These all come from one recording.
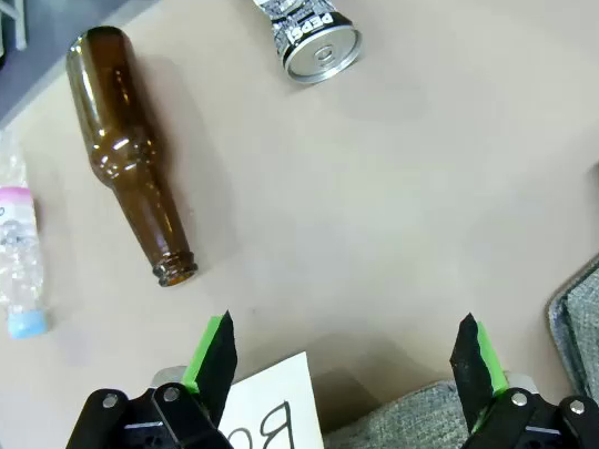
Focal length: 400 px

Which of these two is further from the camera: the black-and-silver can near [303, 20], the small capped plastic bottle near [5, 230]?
the small capped plastic bottle

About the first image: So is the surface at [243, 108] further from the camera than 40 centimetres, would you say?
no

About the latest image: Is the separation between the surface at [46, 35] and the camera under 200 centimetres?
yes

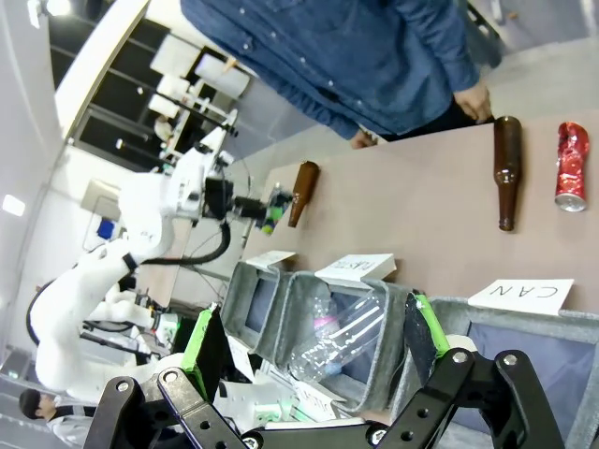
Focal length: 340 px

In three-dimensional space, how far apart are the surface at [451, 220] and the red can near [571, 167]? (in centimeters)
about 24.3 centimetres

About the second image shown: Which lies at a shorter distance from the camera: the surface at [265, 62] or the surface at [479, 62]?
the surface at [265, 62]

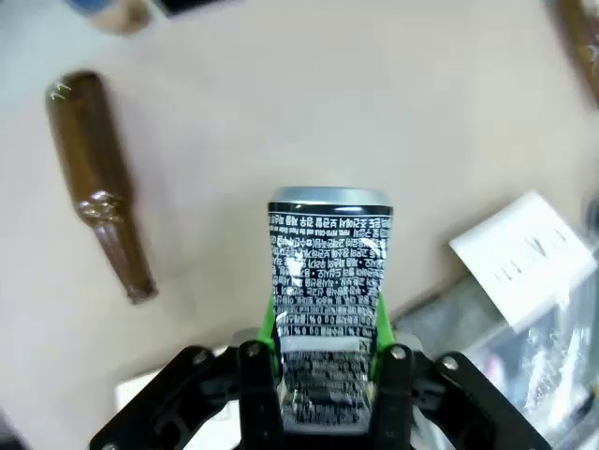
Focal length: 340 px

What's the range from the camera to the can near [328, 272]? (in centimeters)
about 11.6 centimetres

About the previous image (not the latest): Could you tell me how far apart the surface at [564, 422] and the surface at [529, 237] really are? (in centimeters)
about 28.1 centimetres

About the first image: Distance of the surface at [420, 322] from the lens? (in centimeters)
about 23.0 centimetres

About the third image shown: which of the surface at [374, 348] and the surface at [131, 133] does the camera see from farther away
the surface at [131, 133]

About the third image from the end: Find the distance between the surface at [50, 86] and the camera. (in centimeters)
about 30.8 centimetres

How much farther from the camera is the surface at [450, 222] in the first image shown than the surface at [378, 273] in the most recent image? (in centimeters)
11.8 centimetres

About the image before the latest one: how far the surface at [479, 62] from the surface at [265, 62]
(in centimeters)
about 158.7 centimetres

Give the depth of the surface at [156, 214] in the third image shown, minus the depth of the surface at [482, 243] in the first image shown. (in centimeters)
4.9 centimetres

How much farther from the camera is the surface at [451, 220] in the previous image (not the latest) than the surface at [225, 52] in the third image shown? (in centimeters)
30.6 centimetres

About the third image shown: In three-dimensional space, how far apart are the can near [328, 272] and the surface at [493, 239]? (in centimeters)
about 24.5 centimetres

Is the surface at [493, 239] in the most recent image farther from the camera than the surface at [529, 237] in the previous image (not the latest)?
no

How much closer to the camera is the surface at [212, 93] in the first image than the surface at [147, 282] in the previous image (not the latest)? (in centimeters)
190.8 centimetres

